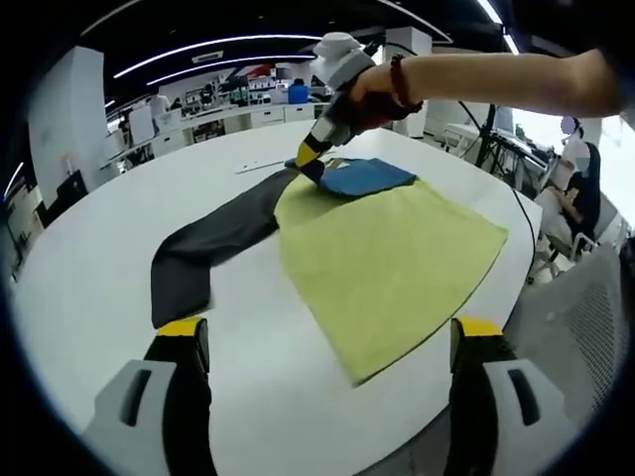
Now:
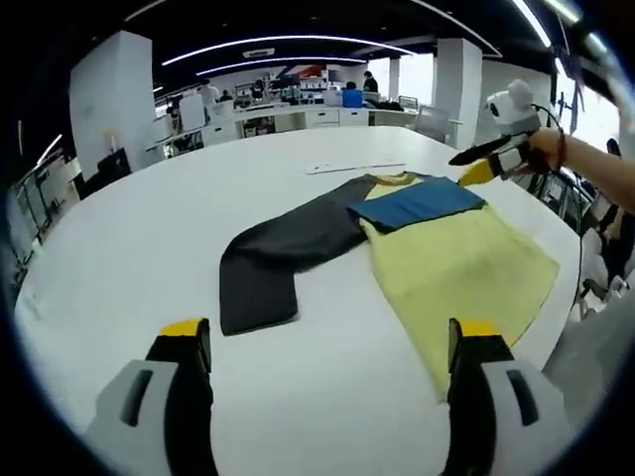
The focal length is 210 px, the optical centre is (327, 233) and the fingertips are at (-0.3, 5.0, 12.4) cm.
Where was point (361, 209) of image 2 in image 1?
[278, 200]
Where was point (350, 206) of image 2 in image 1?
[268, 199]
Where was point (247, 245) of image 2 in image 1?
[172, 247]
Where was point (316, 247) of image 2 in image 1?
[229, 240]
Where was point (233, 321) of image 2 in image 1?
[161, 316]
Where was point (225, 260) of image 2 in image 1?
[156, 262]
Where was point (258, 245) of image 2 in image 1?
[180, 245]
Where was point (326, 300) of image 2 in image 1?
[235, 289]
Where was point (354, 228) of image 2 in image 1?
[266, 219]
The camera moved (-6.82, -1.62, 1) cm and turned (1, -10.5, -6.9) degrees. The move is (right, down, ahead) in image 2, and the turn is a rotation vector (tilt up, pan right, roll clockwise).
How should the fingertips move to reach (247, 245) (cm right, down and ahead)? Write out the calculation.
Match in image 1: (172, 247)
Lens distortion: too large to triangulate
Depth by eye: about 27.4 cm
Right of the camera: about -10.9 cm
Down from the camera: about 1.7 cm
Offset = (right, down, depth) - fingertips = (-10.9, 1.7, 27.4) - (-0.3, 5.0, 12.4) = (-10.6, -3.3, 15.0) cm
Between the fingers? no
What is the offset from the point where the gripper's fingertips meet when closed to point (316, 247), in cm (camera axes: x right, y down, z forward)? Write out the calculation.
Match in image 1: (229, 240)
Lens distortion: too large to triangulate
Depth by eye: about 27.3 cm
Right of the camera = (x - centre x) * depth / focal length = (316 - 327) * 27.3 / 210 = -1.4 cm
Down from the camera = (y - centre y) * depth / focal length = (247 - 233) * 27.3 / 210 = 1.8 cm
Offset = (right, down, depth) - fingertips = (-1.4, 1.8, 27.3) - (-0.3, 5.0, 12.4) = (-1.1, -3.2, 14.9) cm
Between the fingers? no
